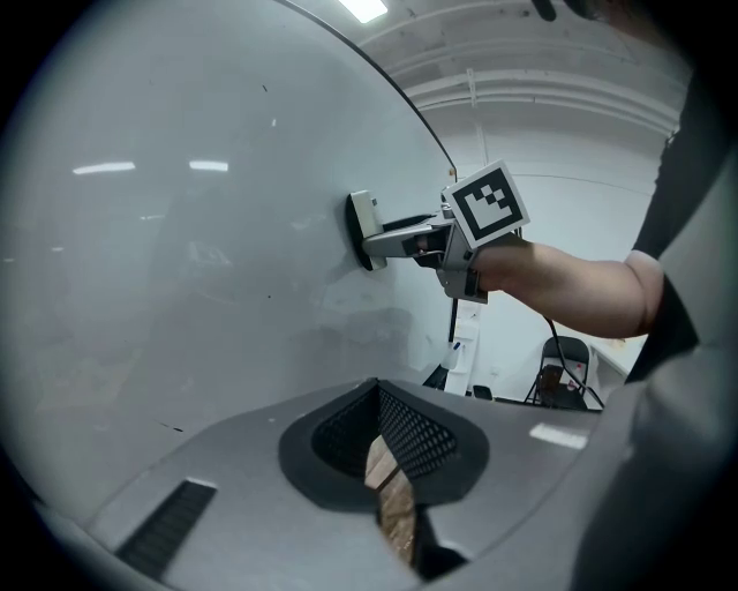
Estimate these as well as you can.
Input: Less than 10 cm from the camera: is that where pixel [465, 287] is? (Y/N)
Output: N
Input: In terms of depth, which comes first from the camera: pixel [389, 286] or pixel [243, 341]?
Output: pixel [243, 341]
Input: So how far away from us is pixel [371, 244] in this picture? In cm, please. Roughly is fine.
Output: 22
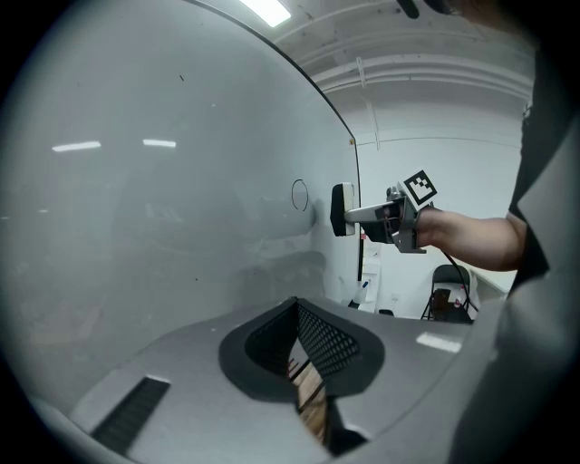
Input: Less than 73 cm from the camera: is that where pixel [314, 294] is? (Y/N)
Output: Y
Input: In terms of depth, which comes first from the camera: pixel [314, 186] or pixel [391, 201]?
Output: pixel [391, 201]
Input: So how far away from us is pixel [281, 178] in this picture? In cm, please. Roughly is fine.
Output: 23
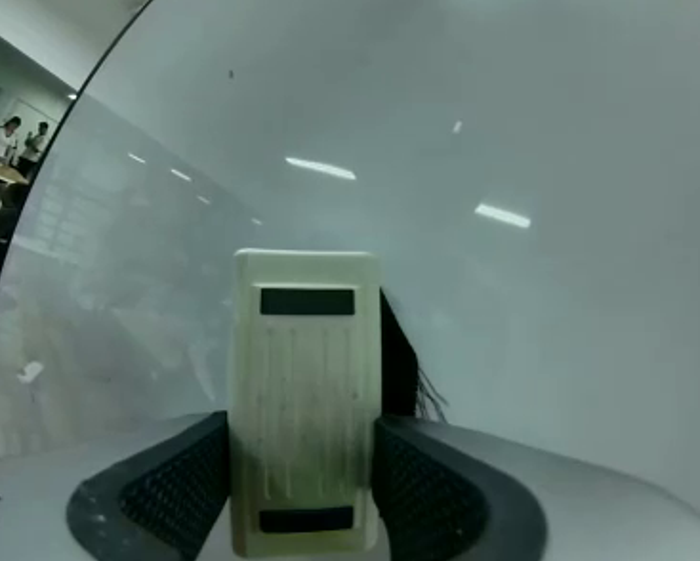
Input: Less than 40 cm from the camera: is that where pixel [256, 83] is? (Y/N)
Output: Y
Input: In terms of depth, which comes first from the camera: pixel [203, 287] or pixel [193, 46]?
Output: pixel [203, 287]
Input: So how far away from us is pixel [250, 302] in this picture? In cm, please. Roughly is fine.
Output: 9
